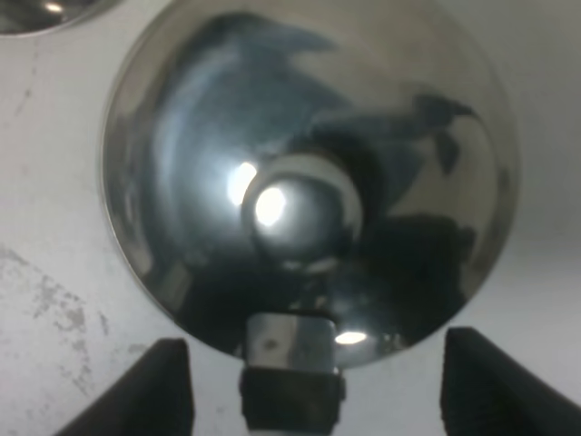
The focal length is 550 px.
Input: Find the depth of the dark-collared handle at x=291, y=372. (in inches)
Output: Around 3.9 inches
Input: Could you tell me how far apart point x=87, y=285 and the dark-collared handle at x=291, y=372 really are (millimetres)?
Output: Around 119 millimetres
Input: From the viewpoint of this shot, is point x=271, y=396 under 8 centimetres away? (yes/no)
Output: No
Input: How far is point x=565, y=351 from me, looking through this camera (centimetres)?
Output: Around 19.6 centimetres
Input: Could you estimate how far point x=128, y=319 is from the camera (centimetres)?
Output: Around 19.7 centimetres
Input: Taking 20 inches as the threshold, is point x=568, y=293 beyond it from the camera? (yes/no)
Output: No
